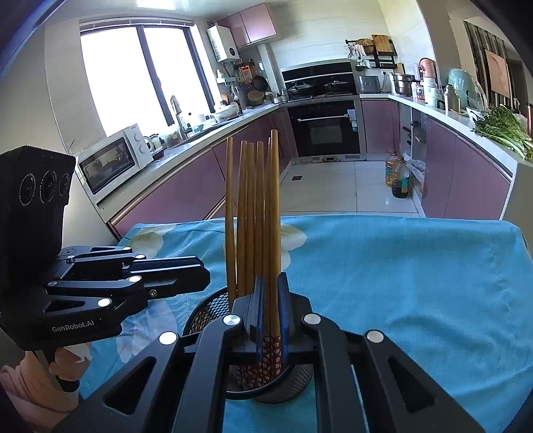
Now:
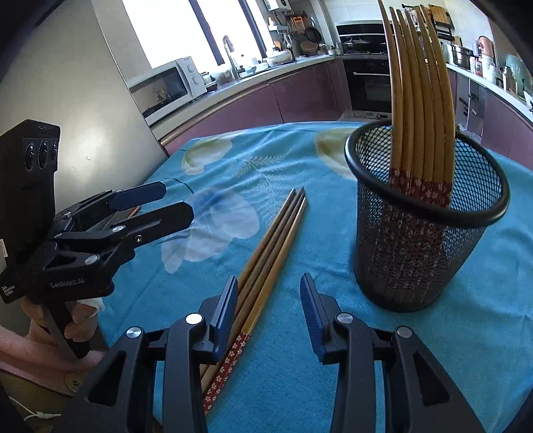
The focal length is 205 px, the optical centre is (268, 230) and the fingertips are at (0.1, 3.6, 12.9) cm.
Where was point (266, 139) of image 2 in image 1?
[187, 240]
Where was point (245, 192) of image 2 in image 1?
[169, 299]
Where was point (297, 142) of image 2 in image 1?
[211, 245]
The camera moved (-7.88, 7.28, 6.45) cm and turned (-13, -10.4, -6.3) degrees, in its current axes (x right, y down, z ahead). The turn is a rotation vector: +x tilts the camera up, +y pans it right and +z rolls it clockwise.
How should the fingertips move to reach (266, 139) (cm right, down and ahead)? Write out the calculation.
Same point in image 1: (187, 240)
Lens distortion: too large to triangulate
Estimated depth ≈ 31.9 cm
Right of the camera ≈ -0.4 cm
Down from the camera ≈ -15.2 cm
From the fingertips = (right, down, depth) - fingertips = (-0.4, -15.2, 31.9) - (0.1, 3.6, 12.9) = (-0.5, -18.8, 19.0) cm
Between the fingers? no
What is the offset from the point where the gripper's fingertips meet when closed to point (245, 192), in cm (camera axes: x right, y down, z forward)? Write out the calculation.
Same point in image 1: (169, 299)
Lens distortion: too large to triangulate
Estimated depth ≈ 25.5 cm
Right of the camera = (x - centre x) · depth / focal length = (245 - 268) · 25.5 / 205 = -2.9 cm
Down from the camera = (y - centre y) · depth / focal length = (192 - 230) · 25.5 / 205 = -4.7 cm
From the fingertips = (right, down, depth) - fingertips = (-2.9, -4.7, 25.5) - (0.1, 3.6, 12.9) = (-3.0, -8.3, 12.6) cm
Between the fingers? no
